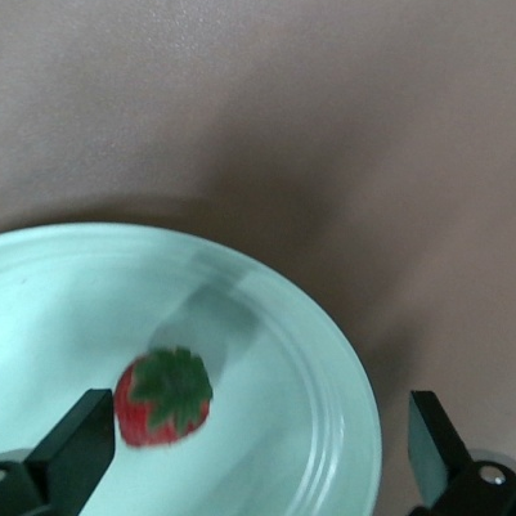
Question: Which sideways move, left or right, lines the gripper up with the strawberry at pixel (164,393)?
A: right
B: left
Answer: B

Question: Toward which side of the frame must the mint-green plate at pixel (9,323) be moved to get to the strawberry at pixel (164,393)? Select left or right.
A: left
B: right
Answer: B

